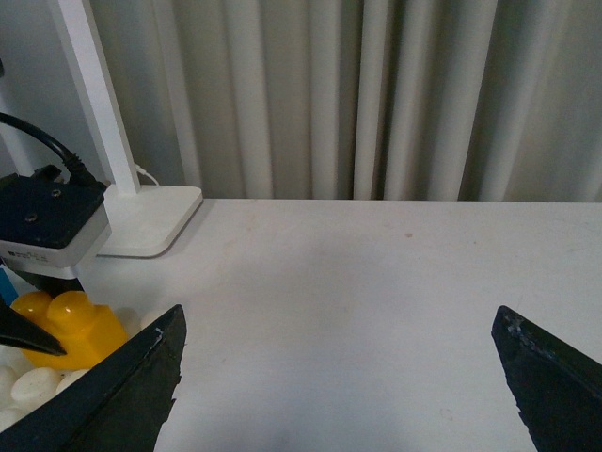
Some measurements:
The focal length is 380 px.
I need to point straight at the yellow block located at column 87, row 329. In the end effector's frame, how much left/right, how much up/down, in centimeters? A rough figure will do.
You'd move 15 cm left and 11 cm down.
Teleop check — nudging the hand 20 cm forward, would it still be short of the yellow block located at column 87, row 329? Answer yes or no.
No.
